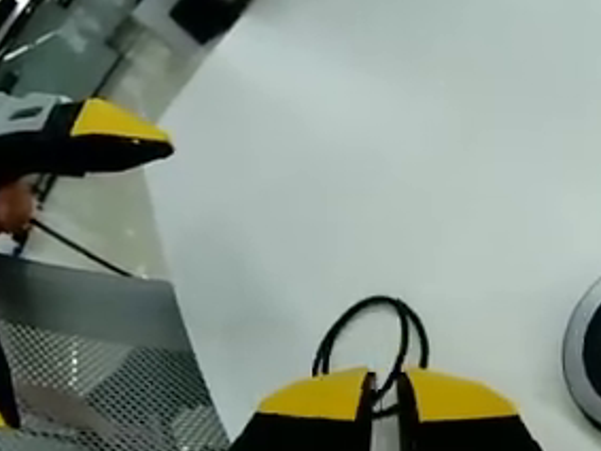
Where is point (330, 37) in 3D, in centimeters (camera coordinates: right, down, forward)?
(1.8, -12.9, 29.1)

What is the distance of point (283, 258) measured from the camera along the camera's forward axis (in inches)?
8.25

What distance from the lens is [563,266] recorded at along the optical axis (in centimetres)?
11.4

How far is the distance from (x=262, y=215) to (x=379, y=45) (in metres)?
0.116

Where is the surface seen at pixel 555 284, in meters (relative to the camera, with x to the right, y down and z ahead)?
(0.072, 0.019, 0.114)

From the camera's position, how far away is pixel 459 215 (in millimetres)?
150

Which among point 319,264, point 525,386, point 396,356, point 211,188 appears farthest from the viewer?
point 211,188

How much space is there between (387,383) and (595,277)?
0.073 meters

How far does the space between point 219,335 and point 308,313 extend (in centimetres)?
6.0

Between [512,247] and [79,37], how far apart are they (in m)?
5.059

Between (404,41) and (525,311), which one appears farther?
(404,41)

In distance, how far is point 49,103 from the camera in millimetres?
186

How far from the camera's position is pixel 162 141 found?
0.166 m

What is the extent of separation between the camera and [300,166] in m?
0.236

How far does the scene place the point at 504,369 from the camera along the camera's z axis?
0.376ft

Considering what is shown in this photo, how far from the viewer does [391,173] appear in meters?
0.185

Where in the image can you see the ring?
(370, 330)

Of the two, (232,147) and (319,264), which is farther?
(232,147)
